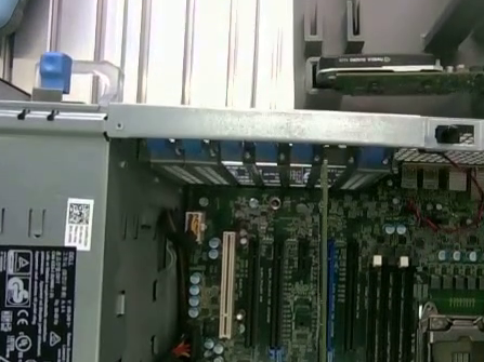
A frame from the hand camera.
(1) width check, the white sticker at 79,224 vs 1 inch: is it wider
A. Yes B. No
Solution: B
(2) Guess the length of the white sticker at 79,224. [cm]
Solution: 2.5 centimeters
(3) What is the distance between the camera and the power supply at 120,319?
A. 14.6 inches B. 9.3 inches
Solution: B
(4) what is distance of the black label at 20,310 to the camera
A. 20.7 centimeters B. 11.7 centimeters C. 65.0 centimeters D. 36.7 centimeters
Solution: A
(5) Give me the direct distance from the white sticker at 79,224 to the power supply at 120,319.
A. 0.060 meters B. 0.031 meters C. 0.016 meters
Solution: A
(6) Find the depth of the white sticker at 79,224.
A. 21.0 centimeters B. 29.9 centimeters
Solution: A
